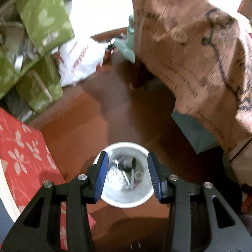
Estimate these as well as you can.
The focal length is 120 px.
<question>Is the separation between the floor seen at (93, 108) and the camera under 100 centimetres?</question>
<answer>yes</answer>
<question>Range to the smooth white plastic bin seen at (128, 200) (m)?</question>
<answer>0.301 metres</answer>
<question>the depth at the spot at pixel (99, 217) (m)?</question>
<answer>0.392 metres</answer>
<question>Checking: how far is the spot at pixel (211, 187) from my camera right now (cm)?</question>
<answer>5.9 centimetres</answer>
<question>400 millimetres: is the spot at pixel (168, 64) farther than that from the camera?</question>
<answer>no</answer>
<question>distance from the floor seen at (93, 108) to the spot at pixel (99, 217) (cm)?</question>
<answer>50.2 centimetres</answer>
